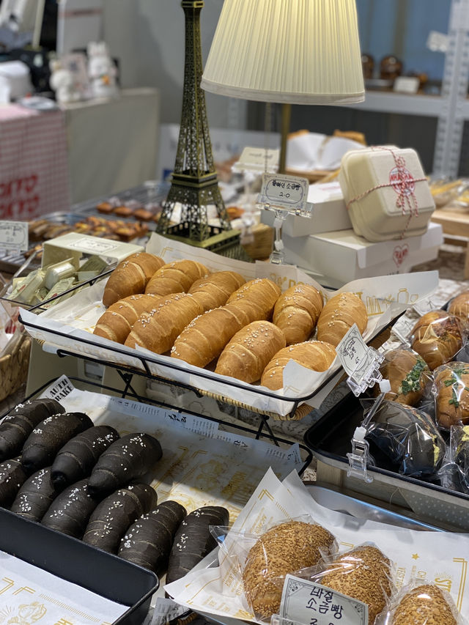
the ceramic figurine on shelf @ (101, 70)_width	0.3 feet
real length of the ceramic figurine on shelf @ (101, 70)	0.6 feet
the price card stand @ (283, 204) length estimate	0.4 feet
